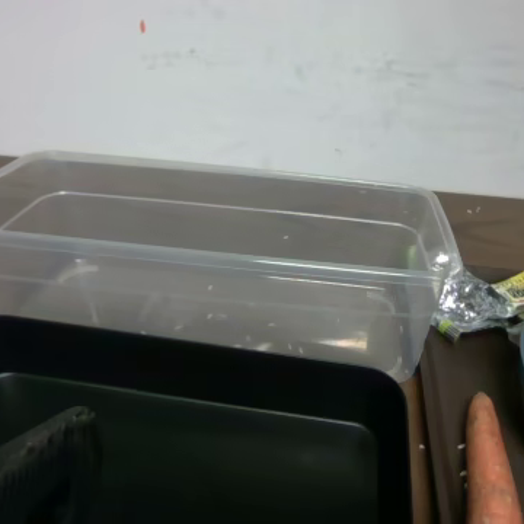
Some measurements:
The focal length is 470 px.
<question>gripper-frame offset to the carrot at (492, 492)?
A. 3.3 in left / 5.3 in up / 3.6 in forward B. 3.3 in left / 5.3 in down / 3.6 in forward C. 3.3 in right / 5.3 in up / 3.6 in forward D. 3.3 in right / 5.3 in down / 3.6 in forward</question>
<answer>D. 3.3 in right / 5.3 in down / 3.6 in forward</answer>
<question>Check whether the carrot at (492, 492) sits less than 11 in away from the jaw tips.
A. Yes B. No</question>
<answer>A. Yes</answer>
